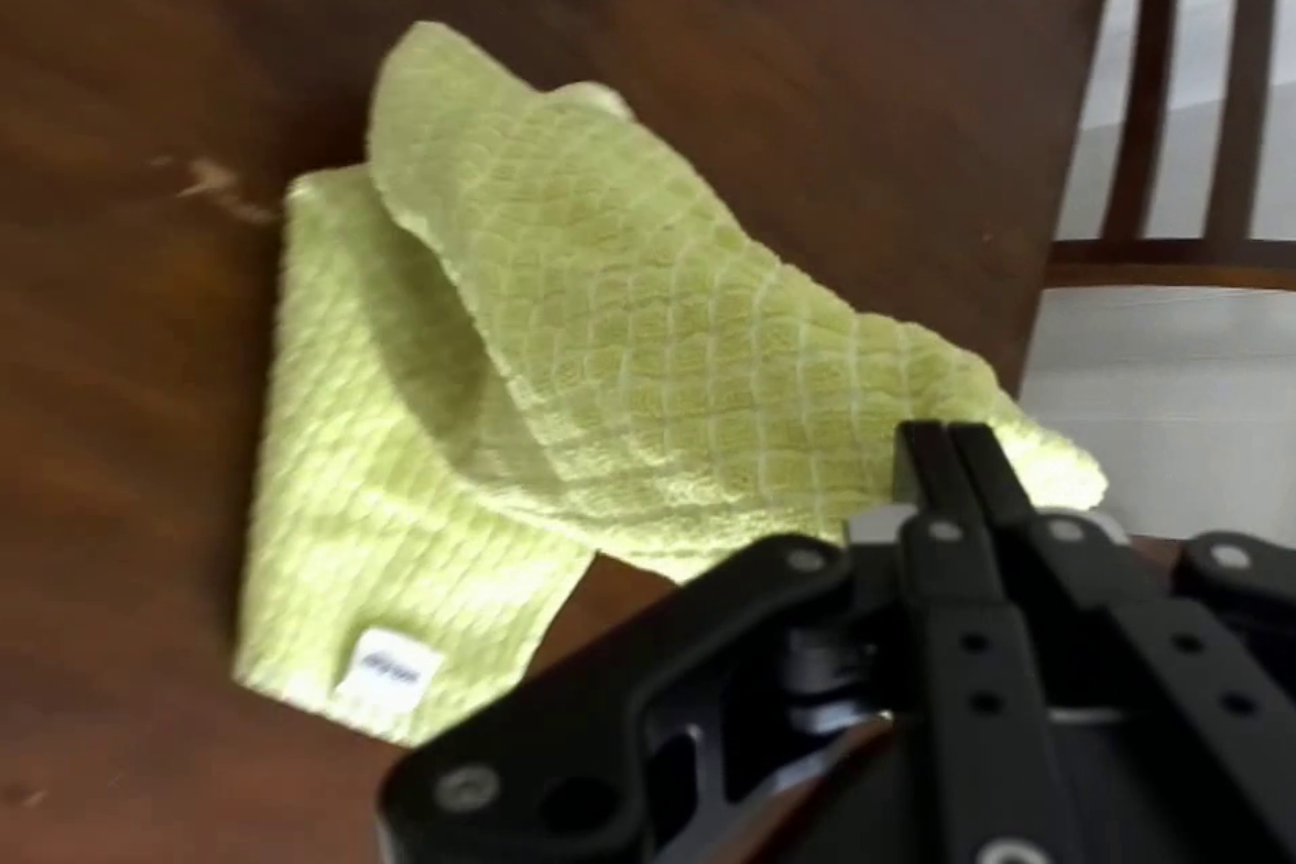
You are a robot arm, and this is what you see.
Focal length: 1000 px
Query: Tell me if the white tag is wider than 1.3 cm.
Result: yes
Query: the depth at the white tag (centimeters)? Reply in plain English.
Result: Relative to the camera, the white tag sits at a depth of 38.3 cm.
